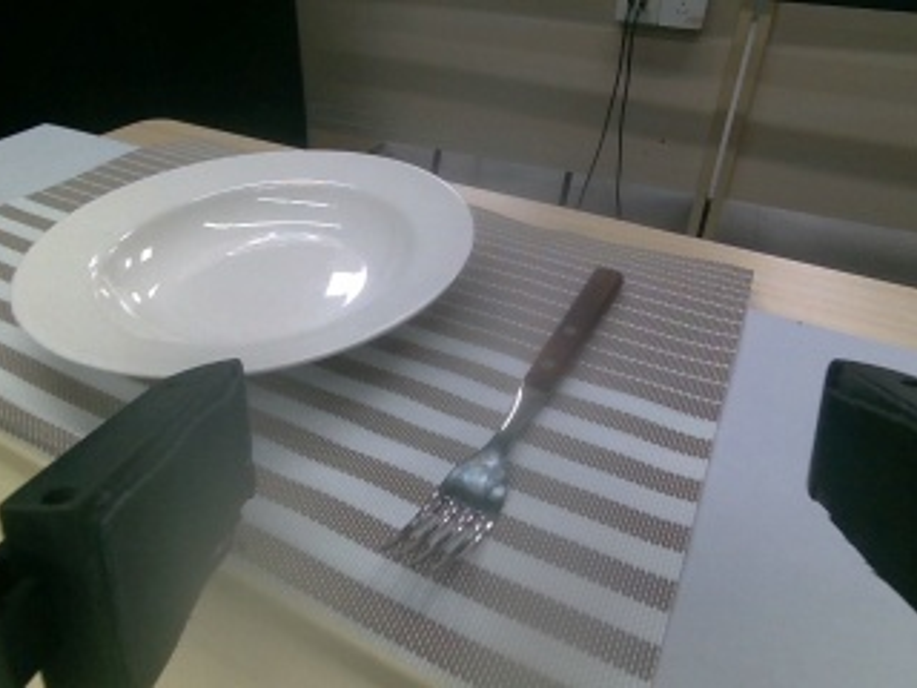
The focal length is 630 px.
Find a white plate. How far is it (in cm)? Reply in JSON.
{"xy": [242, 259], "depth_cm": 34.0}
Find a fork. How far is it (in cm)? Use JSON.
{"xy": [514, 411], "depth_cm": 25.7}
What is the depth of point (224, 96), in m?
1.09
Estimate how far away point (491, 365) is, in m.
0.28
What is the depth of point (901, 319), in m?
0.33
